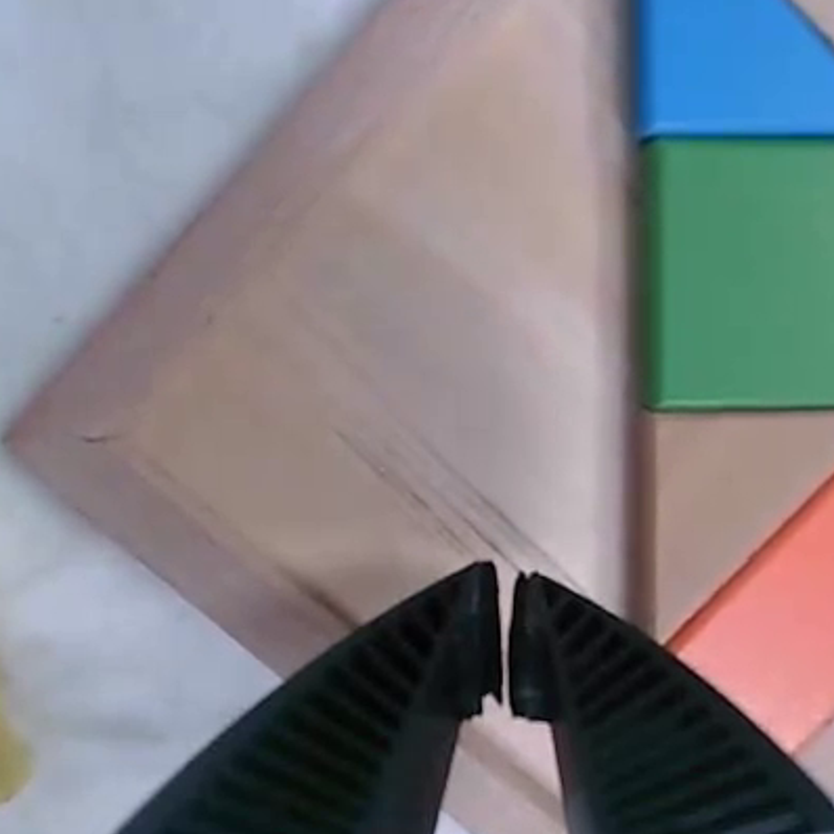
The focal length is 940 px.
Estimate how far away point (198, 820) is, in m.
0.084
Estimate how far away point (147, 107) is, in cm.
12.5
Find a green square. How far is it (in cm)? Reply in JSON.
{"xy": [776, 239], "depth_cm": 12.4}
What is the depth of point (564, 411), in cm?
13.3
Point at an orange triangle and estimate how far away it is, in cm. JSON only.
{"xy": [795, 635], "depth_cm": 13.2}
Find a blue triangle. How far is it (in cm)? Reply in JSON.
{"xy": [734, 61], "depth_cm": 12.2}
